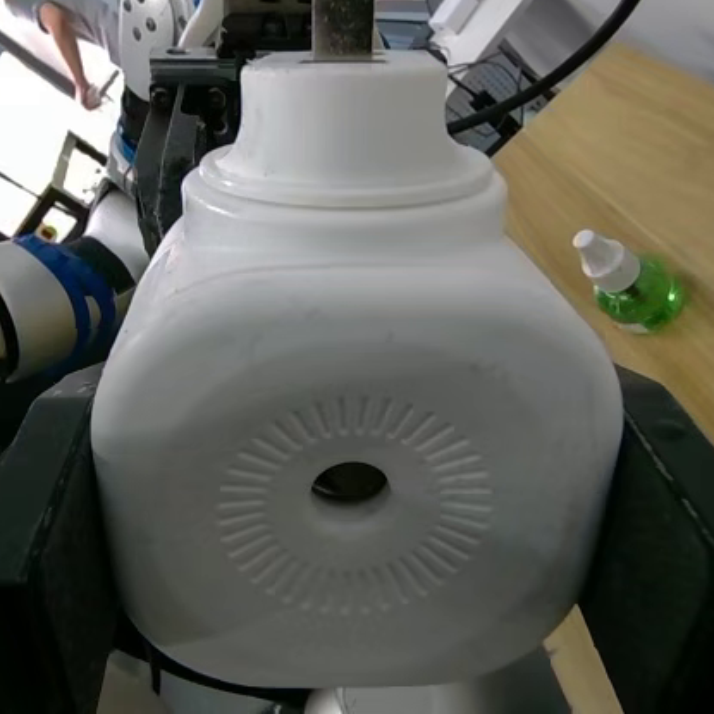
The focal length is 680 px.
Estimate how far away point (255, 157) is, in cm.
7.2
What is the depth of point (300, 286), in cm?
6.4
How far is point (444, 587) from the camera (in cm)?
7.8
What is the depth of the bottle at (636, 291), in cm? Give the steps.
True span: about 7.8 cm
Edges: (578, 233), (668, 323)
Span in pixels = sqrt((668 - 578)^2 + (323 - 233)^2) = 127 px
Depth = focal length * true span / span in pixels = 680 * 7.8 / 127 = 41.8 cm
